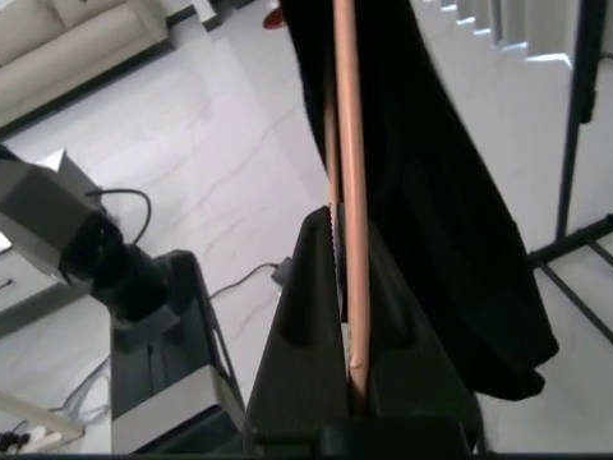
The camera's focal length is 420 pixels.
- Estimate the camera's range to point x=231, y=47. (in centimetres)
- It's 292.0 cm away.
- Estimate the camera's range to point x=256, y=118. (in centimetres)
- It's 218.8 cm away.
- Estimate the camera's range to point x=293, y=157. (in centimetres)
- It's 186.6 cm away.
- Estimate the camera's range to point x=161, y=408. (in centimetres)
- It's 46.8 cm away.
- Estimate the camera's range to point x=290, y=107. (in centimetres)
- It's 212.3 cm away.
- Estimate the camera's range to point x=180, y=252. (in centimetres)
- It's 63.4 cm away.
